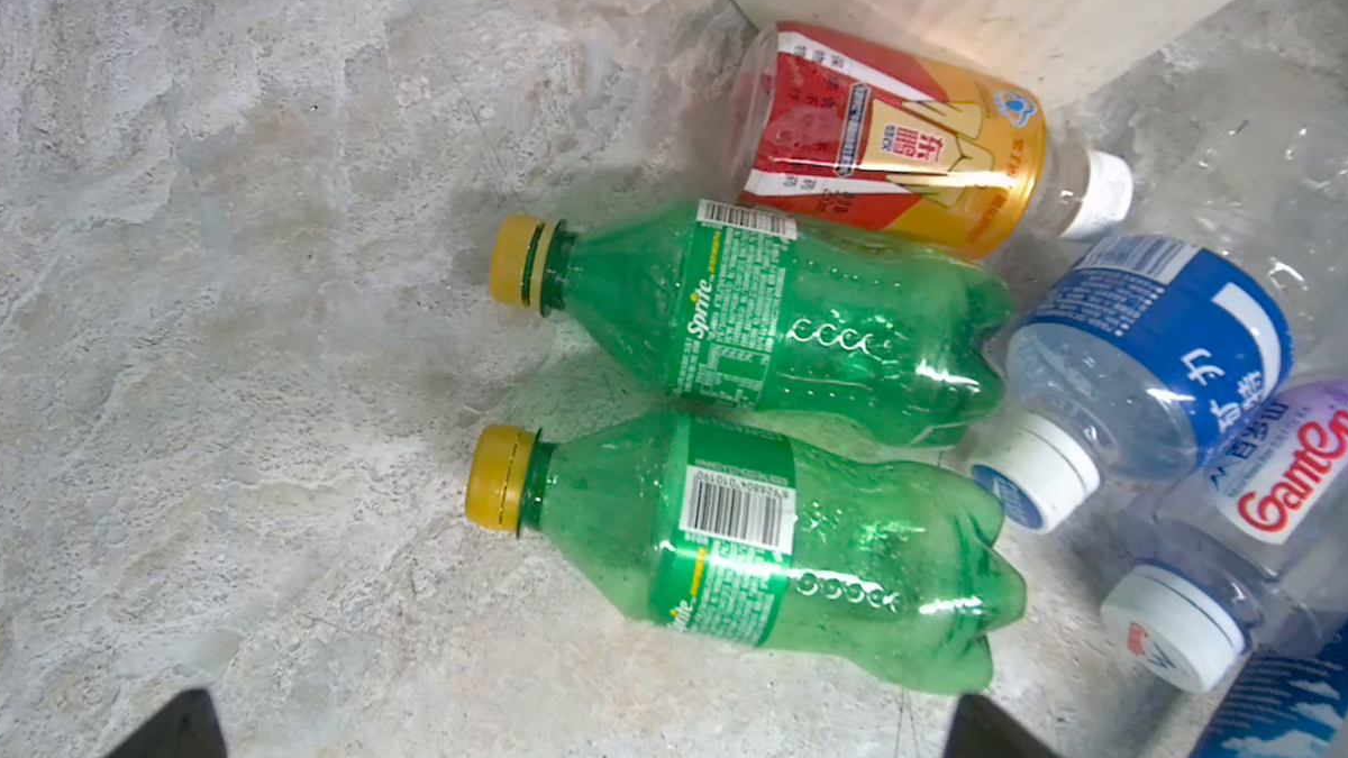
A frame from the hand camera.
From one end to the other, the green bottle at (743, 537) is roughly 161 mm.
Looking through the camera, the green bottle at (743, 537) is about 207 mm away.
